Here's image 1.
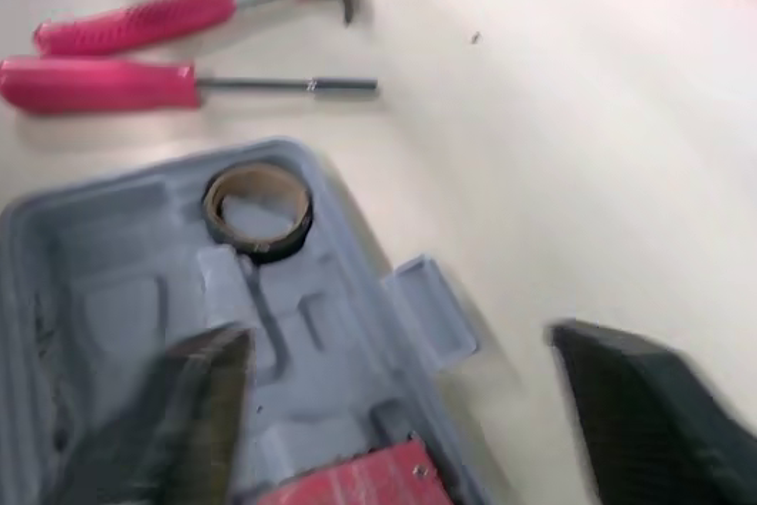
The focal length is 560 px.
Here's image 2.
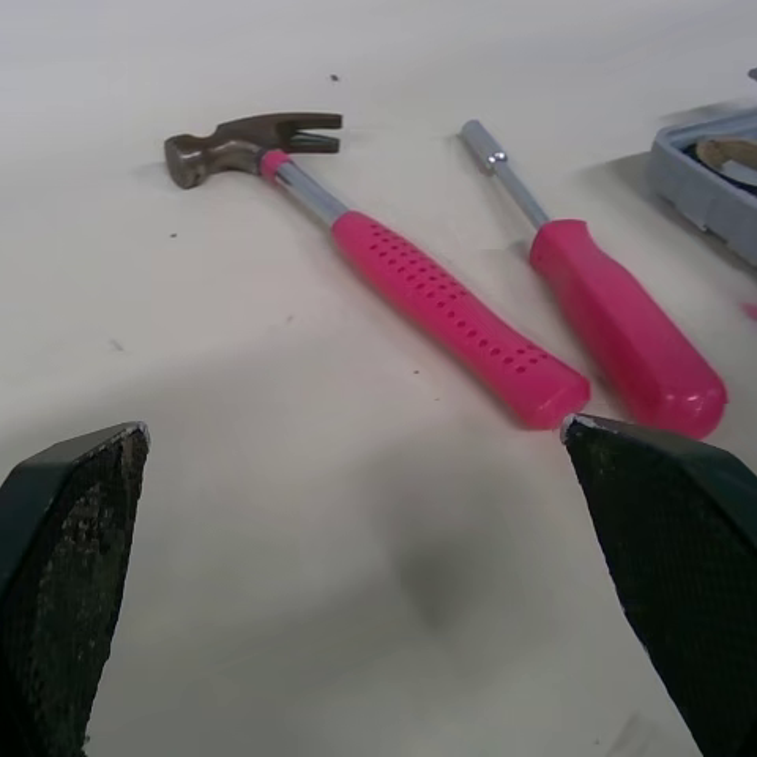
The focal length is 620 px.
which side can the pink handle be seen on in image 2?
right

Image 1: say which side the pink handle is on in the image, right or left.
left

